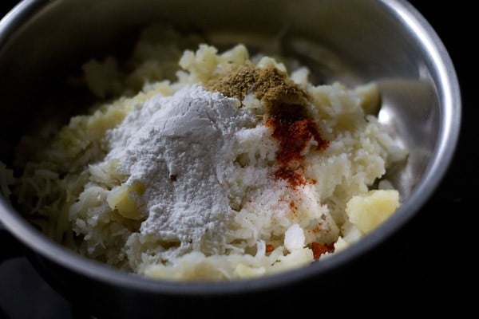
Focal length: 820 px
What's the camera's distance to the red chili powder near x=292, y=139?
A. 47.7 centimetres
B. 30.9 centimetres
B
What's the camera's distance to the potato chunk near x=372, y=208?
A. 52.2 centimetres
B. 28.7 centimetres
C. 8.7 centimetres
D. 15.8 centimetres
B
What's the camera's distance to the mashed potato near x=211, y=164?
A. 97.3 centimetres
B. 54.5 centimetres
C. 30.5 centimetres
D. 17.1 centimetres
C
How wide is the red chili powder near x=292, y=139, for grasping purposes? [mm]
20 millimetres
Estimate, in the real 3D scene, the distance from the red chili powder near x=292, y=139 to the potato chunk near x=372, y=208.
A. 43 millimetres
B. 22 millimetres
A
